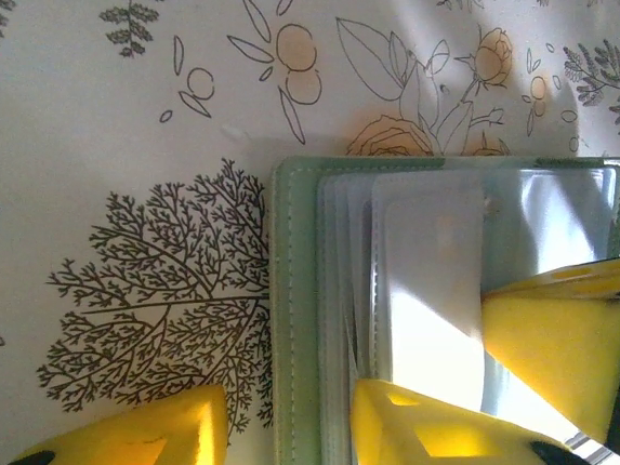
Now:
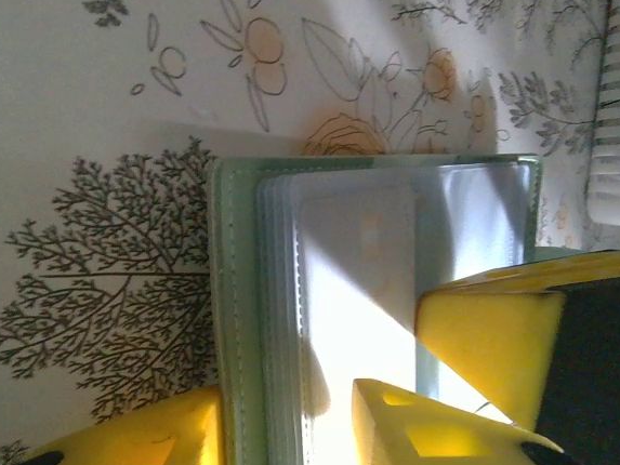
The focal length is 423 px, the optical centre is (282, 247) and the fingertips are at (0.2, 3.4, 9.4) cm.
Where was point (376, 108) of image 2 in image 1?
[421, 105]
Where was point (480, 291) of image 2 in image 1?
[545, 294]
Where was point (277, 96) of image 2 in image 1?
[312, 105]
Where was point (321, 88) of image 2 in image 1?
[360, 90]
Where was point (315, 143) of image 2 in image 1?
[356, 149]
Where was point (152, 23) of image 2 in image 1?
[176, 45]
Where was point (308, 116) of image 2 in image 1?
[347, 122]
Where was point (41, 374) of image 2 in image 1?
[90, 406]
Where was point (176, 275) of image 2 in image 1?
[216, 300]
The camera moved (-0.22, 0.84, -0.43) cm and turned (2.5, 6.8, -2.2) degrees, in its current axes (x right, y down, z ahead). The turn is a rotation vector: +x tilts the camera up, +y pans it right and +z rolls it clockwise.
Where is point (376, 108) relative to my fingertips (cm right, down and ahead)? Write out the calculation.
Match in image 1: (421, 105)
Lens distortion: small
With the camera's turn undone = (421, 105) rotated by (-2.5, -6.8, 2.2) degrees = (371, 134)
Disparity in y = 134 - 108 = 26 px
Pixels from centre = 134 - 247 = -113 px
Depth = (focal length · move down - pixels from centre · move ahead) / disparity = (423 · 0.84 - (-113) · (-0.43)) / 26 = (355.32 - 48.59) / 26 = 306.73 / 26 = 11.8 cm
Right of the camera = (x - centre x) · depth / focal length = (376 - 282) · 11.8 / 423 = 2.6 cm
Down from the camera = (y - centre y) · depth / focal length = (108 - 247) · 11.8 / 423 = -3.9 cm
From the fingertips = (right, down, depth) - fingertips = (2.6, -3.9, 11.8) - (0.2, 3.4, 9.4) = (2.4, -7.3, 2.4) cm
If I closed now, would that point be between the fingertips? no
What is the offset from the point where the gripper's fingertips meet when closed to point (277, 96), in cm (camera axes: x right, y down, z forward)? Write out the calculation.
Match in image 1: (312, 105)
Lens distortion: small
With the camera's turn undone = (312, 105) rotated by (-2.5, -6.8, 2.2) degrees = (267, 126)
Disparity in y = 126 - 96 = 30 px
Pixels from centre = 126 - 247 = -121 px
Depth = (focal length · move down - pixels from centre · move ahead) / disparity = (423 · 0.84 - (-121) · (-0.43)) / 30 = (355.32 - 52.03) / 30 = 303.29 / 30 = 10.1 cm
Right of the camera = (x - centre x) · depth / focal length = (277 - 282) · 10.1 / 423 = -0.1 cm
Down from the camera = (y - centre y) · depth / focal length = (96 - 247) · 10.1 / 423 = -3.6 cm
From the fingertips = (right, down, depth) - fingertips = (-0.1, -3.6, 10.1) - (0.2, 3.4, 9.4) = (-0.3, -7.0, 0.7) cm
If I closed now, would that point be between the fingertips? no
